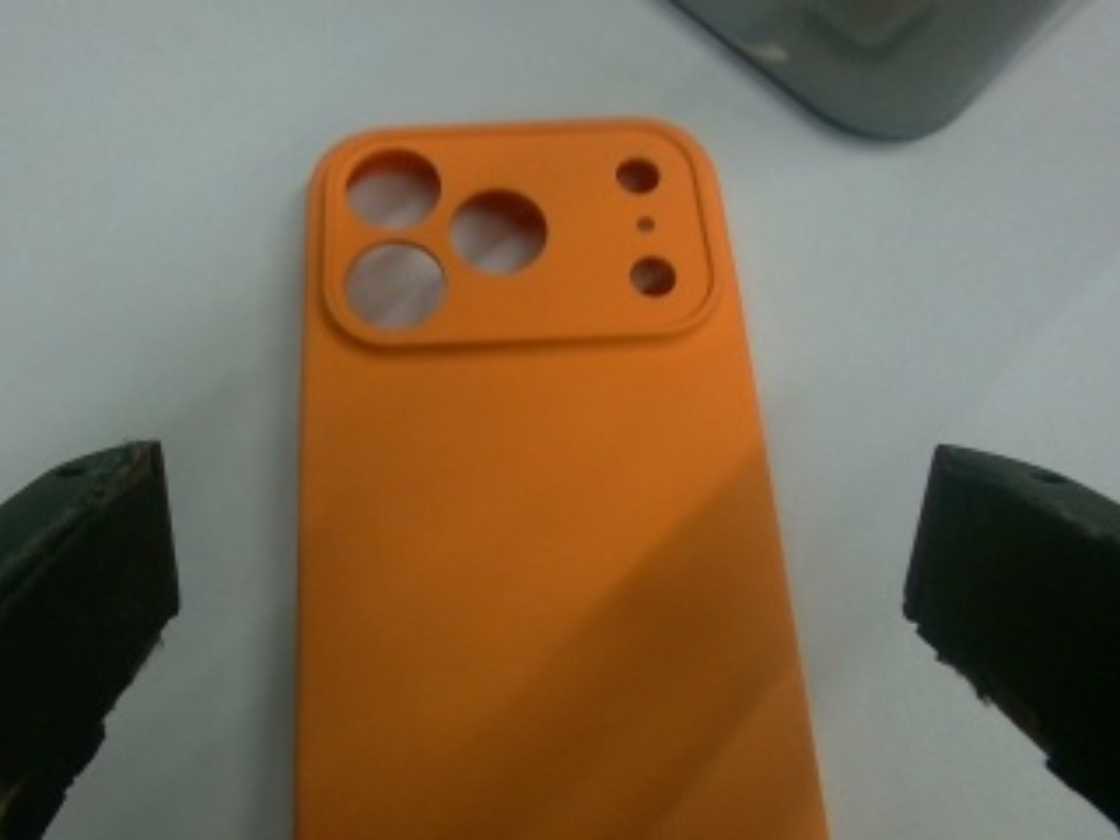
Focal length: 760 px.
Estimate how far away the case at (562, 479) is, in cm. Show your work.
Real span ≈ 7.5 cm
Opposite edges: (299, 479), (768, 479)
Span in pixels = 768 − 299 = 469 px
Depth = focal length × real span / span in pixels = 760 × 7.5 / 469 = 12.2 cm
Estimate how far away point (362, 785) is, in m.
0.109
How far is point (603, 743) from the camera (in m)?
0.110
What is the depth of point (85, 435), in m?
0.138
